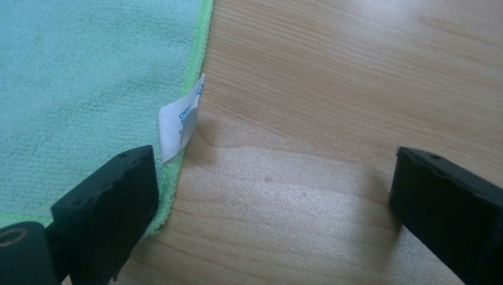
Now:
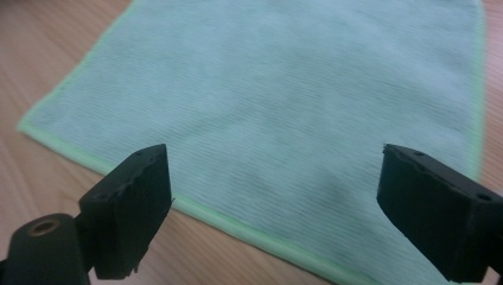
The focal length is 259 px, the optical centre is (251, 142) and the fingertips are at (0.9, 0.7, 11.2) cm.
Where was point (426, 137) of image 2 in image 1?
[146, 55]
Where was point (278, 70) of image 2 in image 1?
out of view
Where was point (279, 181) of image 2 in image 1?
out of view
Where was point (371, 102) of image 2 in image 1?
[94, 33]
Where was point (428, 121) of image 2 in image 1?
[153, 40]
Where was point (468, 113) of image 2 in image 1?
[193, 24]
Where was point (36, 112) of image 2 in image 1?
out of view
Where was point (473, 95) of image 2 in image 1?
[201, 5]
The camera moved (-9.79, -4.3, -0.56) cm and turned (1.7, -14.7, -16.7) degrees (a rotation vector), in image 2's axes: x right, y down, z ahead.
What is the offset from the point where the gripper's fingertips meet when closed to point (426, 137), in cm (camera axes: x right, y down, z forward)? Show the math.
In image 1: (146, 55)
Lens distortion: small
Without the rotation = (146, 55) rotated by (-1.7, 14.7, 16.7) degrees = (243, 52)
Disparity in x = 243 - 426 = -183 px
Pixels from centre = 243 - 251 = -8 px
Depth = (focal length * move right - pixels from centre * move ahead) / disparity = (259 * (-9.79) - (-8) * (-0.56)) / (-183) = (-2535.61 - 4.48) / (-183) = -2540.09 / (-183) = 13.9 cm
Right of the camera = (x - centre x) * depth / focal length = (426 - 251) * 13.9 / 259 = 9.4 cm
Down from the camera = (y - centre y) * depth / focal length = (137 - 142) * 13.9 / 259 = -0.3 cm
From the fingertips = (right, down, depth) - fingertips = (9.4, -0.3, 13.9) - (0.9, 0.7, 11.2) = (8.5, -1.0, 2.7) cm
Between the fingers? no
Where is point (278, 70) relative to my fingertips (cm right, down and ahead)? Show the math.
In image 1: out of view, so can't triangulate
Estimated depth ~ 16.7 cm
Right of the camera = (x - centre x) * depth / focal length = (278 - 251) * 16.7 / 259 = 1.7 cm
Down from the camera = (y - centre y) * depth / focal length = (70 - 142) * 16.7 / 259 = -4.6 cm
From the fingertips = (right, down, depth) - fingertips = (1.7, -4.6, 16.7) - (0.9, 0.7, 11.2) = (0.8, -5.3, 5.5) cm
Between the fingers? no
